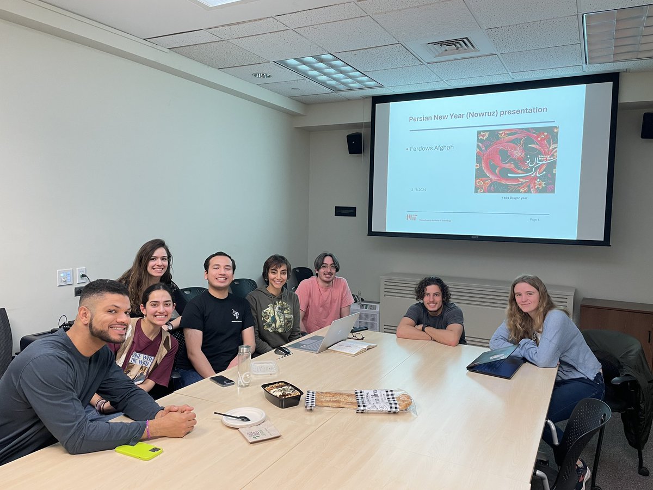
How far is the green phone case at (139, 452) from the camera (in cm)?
163.4
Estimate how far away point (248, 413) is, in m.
1.909
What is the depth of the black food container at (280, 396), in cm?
205.5
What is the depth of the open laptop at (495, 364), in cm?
264.6
